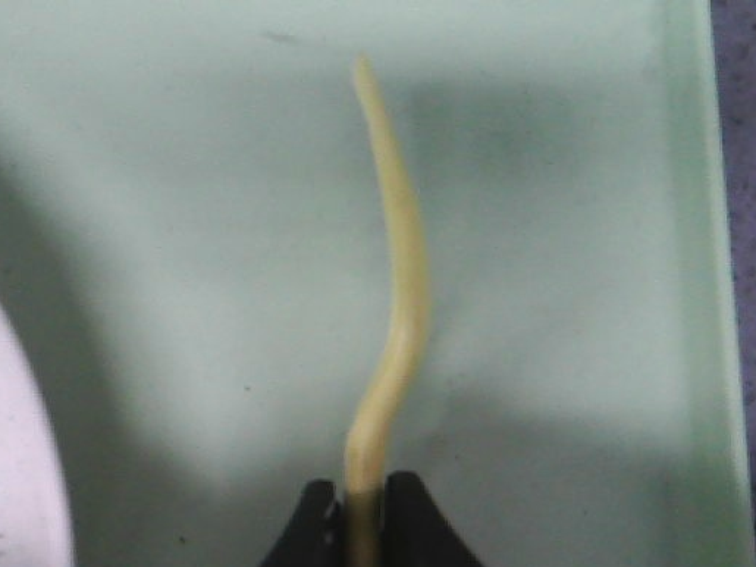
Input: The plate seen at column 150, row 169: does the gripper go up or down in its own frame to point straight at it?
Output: Up.
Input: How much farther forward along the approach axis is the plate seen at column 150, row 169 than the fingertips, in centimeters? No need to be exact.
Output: About 4 centimeters.
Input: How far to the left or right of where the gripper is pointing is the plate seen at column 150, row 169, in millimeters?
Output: Left by 43 millimeters.
